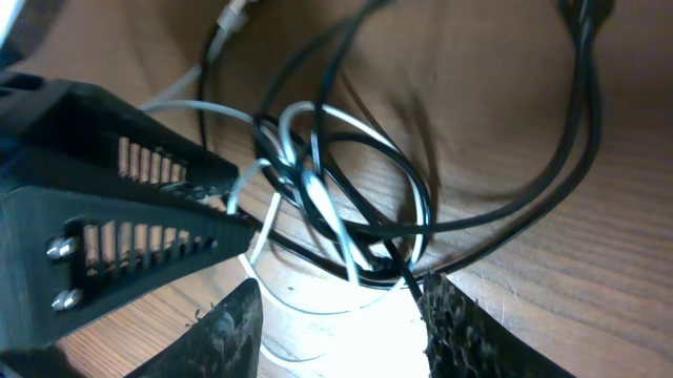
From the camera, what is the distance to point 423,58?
6.83 inches

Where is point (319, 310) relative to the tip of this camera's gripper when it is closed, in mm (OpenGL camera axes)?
(-9, -41, -115)

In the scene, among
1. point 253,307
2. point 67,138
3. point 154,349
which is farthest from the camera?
point 154,349

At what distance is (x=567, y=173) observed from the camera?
0.153 meters

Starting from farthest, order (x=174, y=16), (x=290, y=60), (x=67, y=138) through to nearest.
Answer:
(x=174, y=16) > (x=290, y=60) > (x=67, y=138)

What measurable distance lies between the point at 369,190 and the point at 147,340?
22.6 cm

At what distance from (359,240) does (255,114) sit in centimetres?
10.7

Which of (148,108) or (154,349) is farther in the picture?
(154,349)

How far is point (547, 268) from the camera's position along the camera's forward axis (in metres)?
0.160

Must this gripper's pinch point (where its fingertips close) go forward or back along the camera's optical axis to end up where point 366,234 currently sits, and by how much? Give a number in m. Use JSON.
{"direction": "forward", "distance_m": 0.069}

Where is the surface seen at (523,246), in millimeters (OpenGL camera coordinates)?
(91, -28, -163)

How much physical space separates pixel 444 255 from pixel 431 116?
0.073m

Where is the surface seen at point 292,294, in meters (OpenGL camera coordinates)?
(-0.026, -0.068, -0.216)

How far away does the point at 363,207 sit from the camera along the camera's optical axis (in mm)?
189

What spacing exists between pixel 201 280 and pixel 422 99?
0.194 meters

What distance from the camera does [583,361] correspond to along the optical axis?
6.19 inches

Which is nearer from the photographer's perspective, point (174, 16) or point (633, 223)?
point (633, 223)

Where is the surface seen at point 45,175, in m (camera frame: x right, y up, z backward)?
(-0.077, 0.003, -0.091)

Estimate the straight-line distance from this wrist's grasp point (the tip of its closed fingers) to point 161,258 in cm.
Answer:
7.0

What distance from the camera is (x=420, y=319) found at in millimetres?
185

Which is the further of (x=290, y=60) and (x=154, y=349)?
(x=154, y=349)

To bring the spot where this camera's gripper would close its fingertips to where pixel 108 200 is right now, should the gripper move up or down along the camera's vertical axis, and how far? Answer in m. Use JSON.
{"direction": "up", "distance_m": 0.031}

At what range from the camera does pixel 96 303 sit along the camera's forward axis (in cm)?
11.4

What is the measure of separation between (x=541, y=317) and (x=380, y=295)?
0.261ft

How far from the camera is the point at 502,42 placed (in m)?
0.159

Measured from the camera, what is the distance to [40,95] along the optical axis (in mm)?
120

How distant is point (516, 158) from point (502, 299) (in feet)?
0.231
